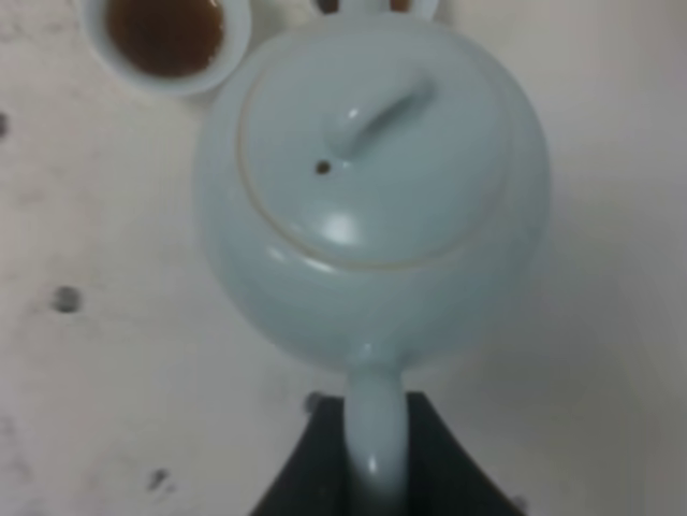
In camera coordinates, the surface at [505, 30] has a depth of 11.9 inches.
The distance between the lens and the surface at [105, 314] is 10.1 inches.
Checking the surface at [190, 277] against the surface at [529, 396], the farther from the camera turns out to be the surface at [529, 396].
